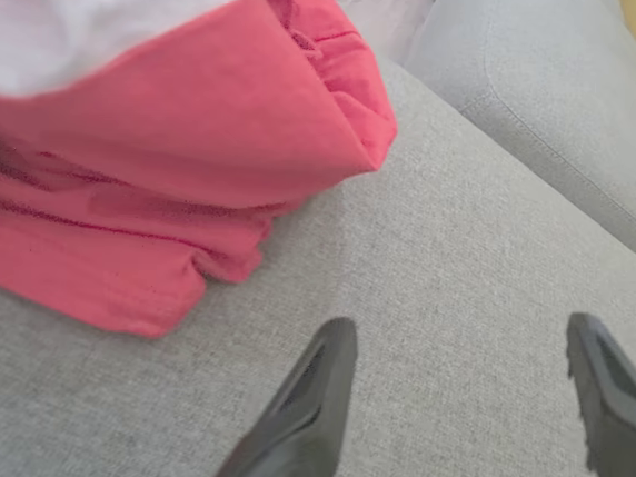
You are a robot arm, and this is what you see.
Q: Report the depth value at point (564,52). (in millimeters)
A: 776 mm
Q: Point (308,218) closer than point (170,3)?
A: no
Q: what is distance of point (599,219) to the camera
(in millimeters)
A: 642 mm
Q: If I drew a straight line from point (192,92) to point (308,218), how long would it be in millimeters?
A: 104 mm
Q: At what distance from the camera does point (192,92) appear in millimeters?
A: 156 mm
